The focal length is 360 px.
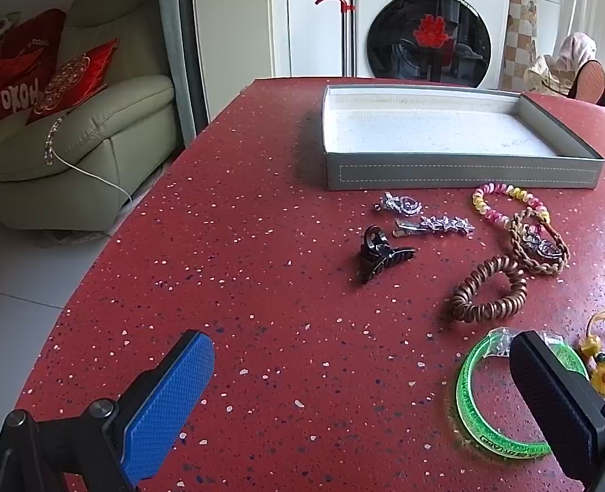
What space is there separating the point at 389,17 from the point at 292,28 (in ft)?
1.244

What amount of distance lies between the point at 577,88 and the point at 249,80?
1.060 metres

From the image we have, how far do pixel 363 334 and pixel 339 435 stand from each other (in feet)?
0.202

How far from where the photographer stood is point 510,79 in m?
1.194

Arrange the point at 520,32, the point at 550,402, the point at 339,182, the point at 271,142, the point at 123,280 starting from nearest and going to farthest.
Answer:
the point at 550,402 < the point at 123,280 < the point at 339,182 < the point at 271,142 < the point at 520,32

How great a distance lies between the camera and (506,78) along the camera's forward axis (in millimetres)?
1201

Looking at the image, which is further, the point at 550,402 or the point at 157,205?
the point at 157,205

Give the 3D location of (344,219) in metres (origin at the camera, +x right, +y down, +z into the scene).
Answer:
(0.032, -0.020, 0.276)

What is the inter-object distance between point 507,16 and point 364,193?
1.353 meters

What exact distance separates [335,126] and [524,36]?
1283 mm

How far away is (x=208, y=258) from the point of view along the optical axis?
0.259 metres

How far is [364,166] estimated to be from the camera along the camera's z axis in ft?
0.935

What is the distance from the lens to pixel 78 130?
2.676 feet

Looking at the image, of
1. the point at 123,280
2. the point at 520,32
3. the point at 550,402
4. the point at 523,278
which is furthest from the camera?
the point at 520,32

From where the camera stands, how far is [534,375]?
80mm

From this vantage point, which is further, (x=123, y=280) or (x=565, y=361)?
(x=123, y=280)

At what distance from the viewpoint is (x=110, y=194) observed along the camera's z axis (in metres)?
0.977

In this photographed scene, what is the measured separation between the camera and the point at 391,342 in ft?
0.619

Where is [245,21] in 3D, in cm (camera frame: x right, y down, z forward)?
(-20.8, -69.8, 95.6)

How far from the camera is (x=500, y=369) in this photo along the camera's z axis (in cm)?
16.3

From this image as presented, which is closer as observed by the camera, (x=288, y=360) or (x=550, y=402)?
(x=550, y=402)

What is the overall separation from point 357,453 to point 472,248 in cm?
16.6

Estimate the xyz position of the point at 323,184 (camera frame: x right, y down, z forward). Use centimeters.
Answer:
(1.8, -5.5, 31.6)
